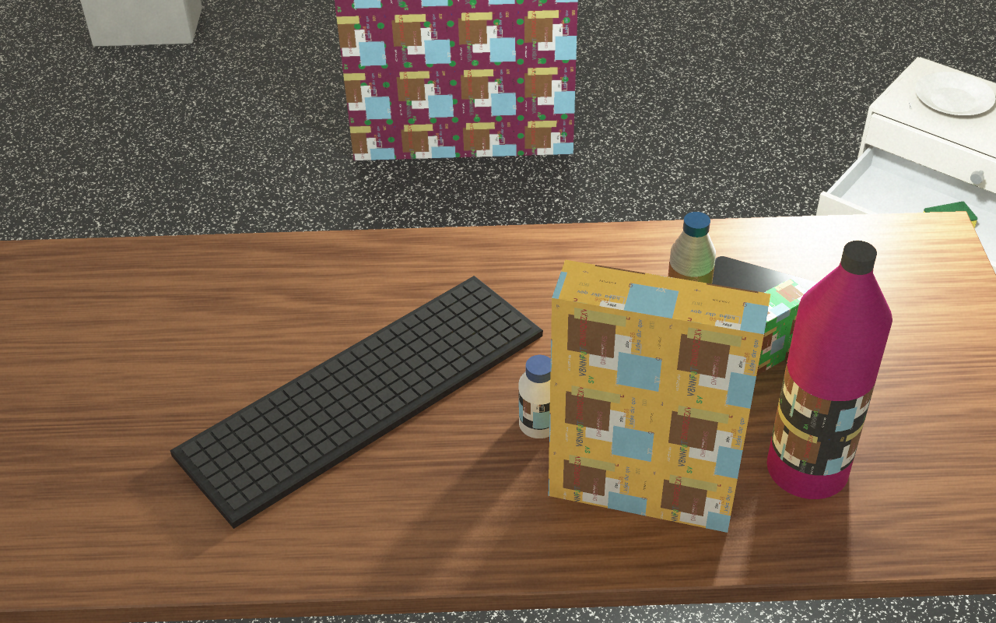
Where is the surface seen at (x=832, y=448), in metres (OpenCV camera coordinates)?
(0.341, 0.140, 1.273)

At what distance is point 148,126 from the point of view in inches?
133.80

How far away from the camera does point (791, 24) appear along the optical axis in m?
3.719

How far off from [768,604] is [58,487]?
1.384 metres

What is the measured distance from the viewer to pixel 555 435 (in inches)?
49.90

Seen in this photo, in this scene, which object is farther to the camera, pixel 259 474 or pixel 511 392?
pixel 511 392

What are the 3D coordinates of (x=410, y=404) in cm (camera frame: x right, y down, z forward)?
(-9.9, 10.5, 141.9)

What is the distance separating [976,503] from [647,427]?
38.3cm

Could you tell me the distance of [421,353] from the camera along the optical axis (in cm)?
147.3

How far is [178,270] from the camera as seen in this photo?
5.285ft

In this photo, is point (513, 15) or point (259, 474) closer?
point (259, 474)

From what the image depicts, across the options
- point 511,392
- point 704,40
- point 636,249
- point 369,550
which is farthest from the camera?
point 704,40

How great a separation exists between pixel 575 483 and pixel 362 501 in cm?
22.9

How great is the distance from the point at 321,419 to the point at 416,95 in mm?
1853

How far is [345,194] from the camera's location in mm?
3171

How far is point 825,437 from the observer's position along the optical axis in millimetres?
1261

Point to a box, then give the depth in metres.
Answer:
[651, 392], 1.187 metres

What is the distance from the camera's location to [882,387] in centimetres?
144.4
